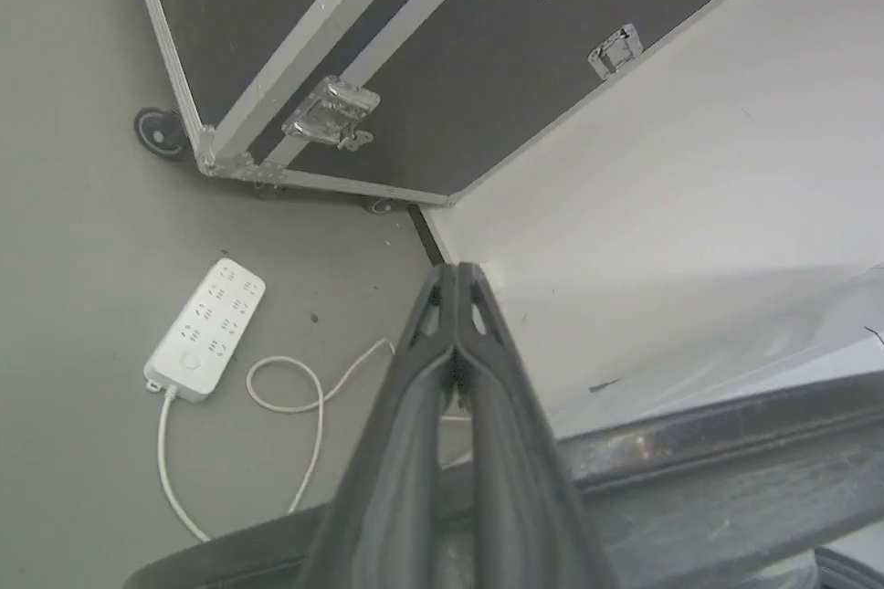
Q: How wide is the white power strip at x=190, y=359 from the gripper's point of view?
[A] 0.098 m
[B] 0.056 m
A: A
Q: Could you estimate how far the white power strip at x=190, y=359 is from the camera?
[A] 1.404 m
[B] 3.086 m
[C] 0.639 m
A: C
